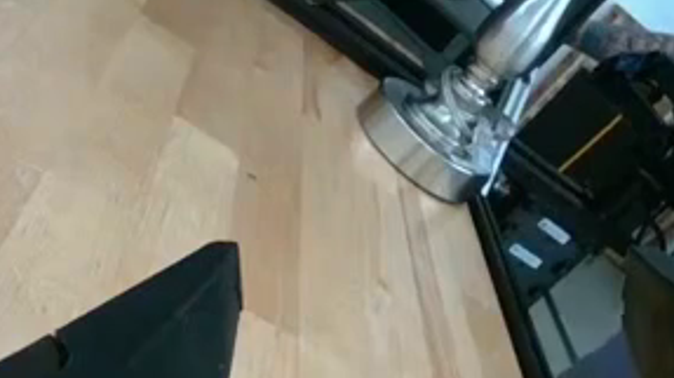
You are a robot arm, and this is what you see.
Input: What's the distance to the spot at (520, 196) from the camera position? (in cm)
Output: 89.6 centimetres
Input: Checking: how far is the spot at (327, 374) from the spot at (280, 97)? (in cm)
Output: 26.9 centimetres
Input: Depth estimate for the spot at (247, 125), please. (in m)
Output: 0.514 metres
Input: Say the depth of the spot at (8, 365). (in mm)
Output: 70 millimetres
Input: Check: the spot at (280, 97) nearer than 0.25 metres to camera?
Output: no
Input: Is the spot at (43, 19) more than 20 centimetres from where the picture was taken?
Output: yes
